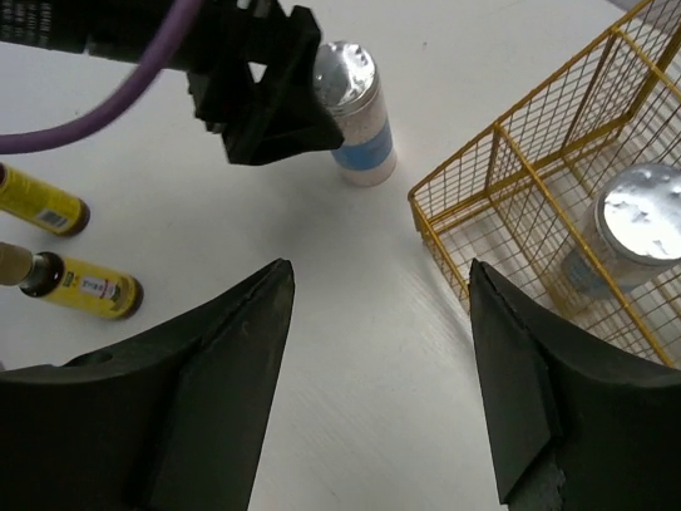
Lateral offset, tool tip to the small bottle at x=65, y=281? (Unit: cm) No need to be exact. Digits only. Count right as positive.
-26
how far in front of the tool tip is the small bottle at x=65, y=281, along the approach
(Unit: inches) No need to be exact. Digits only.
5
